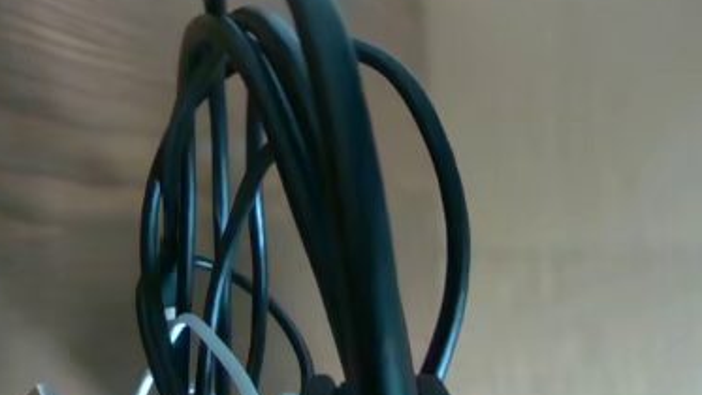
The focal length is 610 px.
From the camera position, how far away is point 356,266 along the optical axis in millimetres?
70

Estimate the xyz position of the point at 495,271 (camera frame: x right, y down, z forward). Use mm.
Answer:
(206, 105, 860)

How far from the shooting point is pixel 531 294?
84.4 centimetres

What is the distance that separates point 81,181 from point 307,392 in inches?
9.17

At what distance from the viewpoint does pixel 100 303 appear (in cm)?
28.9

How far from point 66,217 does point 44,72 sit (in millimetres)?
63

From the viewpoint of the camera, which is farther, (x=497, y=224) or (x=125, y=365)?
(x=497, y=224)

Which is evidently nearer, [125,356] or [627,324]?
[125,356]

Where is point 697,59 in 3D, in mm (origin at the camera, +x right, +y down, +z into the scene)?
(446, -178, 764)

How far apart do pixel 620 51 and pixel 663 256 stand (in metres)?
0.28

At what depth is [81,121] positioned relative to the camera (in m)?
0.28

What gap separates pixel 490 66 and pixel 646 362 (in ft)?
1.48

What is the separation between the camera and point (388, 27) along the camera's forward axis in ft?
2.38

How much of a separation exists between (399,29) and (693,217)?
44.9 cm

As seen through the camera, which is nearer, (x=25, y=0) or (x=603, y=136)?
(x=25, y=0)

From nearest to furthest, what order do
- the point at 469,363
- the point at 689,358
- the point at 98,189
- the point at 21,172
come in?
the point at 21,172 < the point at 98,189 < the point at 689,358 < the point at 469,363

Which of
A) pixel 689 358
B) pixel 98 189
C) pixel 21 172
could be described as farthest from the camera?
pixel 689 358

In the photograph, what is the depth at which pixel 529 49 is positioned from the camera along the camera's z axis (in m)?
0.84

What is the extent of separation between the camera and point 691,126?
30.24 inches

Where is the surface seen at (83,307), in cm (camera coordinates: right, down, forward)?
(-12.0, 4.9, 27.9)

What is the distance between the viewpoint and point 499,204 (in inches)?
33.76

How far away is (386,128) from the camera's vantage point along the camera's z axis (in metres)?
0.68

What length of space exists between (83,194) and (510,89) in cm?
67.9
